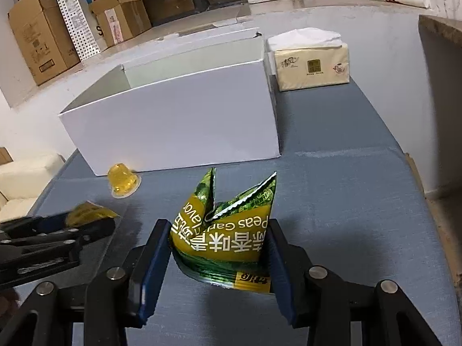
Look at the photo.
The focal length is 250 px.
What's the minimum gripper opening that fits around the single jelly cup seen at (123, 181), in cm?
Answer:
Around 4.5cm across.
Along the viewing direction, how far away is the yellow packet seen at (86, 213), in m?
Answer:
Approximately 0.228m.
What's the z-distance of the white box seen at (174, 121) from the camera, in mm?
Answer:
Close to 273mm.
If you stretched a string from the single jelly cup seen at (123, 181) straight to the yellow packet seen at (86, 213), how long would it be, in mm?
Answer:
It comes to 84mm.
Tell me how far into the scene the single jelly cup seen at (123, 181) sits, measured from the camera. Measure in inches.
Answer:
Maybe 12.1in.
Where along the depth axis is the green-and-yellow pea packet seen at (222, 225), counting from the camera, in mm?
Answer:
104mm.
